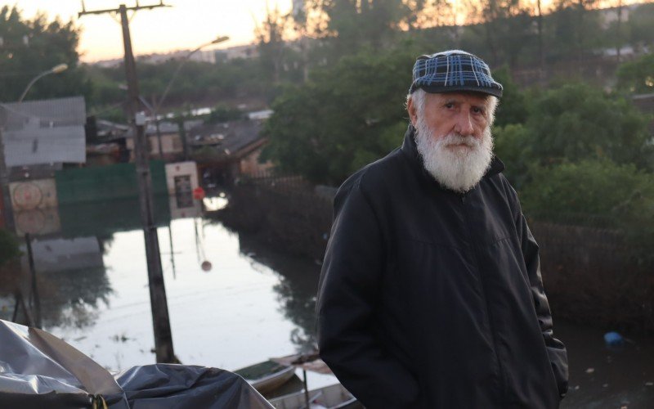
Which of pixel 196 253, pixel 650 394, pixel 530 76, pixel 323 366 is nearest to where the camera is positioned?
pixel 323 366

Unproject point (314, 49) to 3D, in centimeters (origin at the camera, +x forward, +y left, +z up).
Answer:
(6644, 95, 1157)

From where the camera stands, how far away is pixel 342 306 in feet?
8.14

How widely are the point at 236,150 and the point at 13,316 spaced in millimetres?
32196

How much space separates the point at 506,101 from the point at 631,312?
12.2m

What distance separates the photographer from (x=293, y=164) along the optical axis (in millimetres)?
34750

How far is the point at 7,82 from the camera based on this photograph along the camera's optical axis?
57844mm

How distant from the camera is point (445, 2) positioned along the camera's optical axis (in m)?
58.7

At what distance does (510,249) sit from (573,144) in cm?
1907

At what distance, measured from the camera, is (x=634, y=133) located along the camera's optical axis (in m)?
20.6

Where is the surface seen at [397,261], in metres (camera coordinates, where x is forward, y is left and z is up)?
(2.54, -0.20, -0.16)

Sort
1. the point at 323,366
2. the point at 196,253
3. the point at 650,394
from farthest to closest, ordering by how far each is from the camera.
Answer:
the point at 196,253
the point at 650,394
the point at 323,366

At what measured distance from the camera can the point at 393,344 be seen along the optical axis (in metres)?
2.57

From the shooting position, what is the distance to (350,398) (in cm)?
1170

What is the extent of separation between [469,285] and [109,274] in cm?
2370

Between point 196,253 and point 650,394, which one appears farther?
point 196,253

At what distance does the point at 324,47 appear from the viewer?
62906 millimetres

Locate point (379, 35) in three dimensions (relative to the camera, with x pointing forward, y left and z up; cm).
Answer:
(6041, -358, 1147)

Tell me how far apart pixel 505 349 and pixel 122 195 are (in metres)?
46.9

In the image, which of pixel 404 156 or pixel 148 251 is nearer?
pixel 404 156

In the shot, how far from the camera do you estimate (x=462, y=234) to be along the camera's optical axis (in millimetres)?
2572

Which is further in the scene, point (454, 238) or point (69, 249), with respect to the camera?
point (69, 249)

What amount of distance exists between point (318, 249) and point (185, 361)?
466 inches
